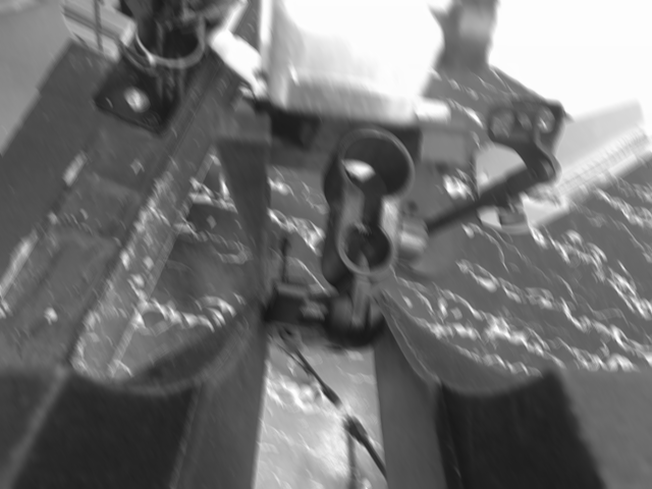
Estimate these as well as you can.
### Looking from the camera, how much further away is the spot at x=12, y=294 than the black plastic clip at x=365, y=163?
17.7 cm

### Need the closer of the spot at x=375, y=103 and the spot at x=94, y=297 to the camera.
the spot at x=375, y=103

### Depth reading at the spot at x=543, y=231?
56.6 cm

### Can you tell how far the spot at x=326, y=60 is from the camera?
9.6 cm

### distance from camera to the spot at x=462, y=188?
52.6 cm

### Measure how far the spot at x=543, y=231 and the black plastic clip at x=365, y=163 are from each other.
51.6 cm

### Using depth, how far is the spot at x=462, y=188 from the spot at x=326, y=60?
46.7 cm

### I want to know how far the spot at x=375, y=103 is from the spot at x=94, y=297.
33.0 cm

